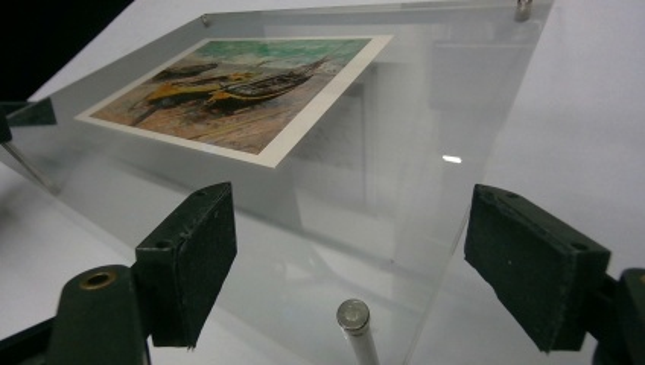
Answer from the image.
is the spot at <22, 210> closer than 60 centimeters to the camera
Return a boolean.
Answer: True
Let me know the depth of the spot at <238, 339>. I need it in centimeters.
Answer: Estimated at 15.6 centimeters.
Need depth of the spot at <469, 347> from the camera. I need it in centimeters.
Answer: 12.4 centimeters.
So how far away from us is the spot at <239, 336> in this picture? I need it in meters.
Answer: Depth: 0.156 meters.
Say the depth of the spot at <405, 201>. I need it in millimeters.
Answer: Approximately 165 millimeters.
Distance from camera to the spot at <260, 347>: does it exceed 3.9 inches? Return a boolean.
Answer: True
